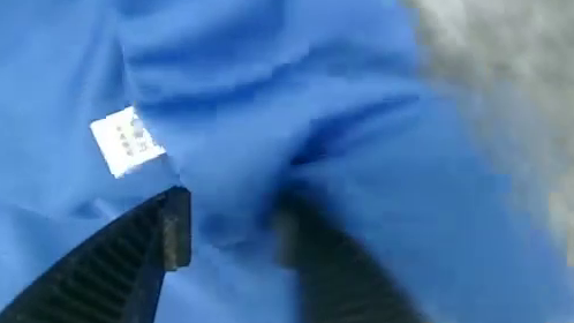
distance camera the small white label
14.4cm
Planning a pinch grasp on the small white label: how wide is it?
1.5cm
